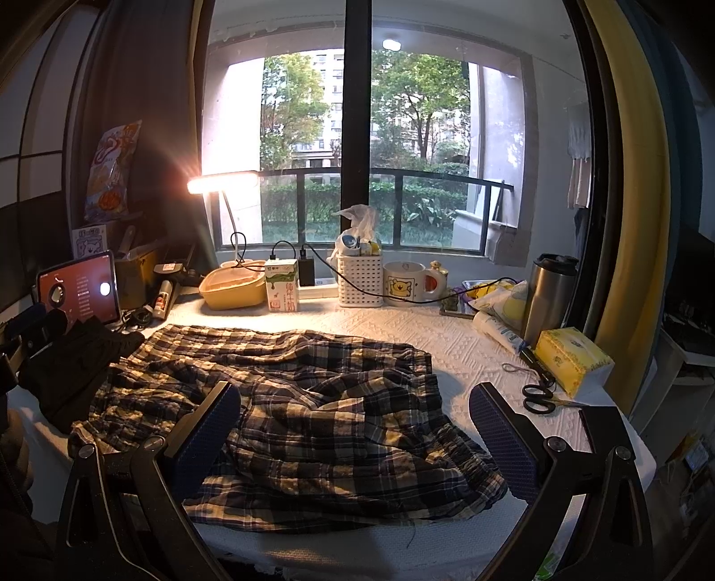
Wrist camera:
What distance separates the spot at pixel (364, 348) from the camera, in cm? That's 38.5 cm.
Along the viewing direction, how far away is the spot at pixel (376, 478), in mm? It's about 188 mm away.
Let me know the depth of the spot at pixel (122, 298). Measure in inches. 20.5 in.
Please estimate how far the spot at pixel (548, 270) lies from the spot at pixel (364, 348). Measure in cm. About 33.1 cm, straight-line.
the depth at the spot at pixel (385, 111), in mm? Estimated at 2172 mm.
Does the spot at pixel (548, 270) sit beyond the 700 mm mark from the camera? No.
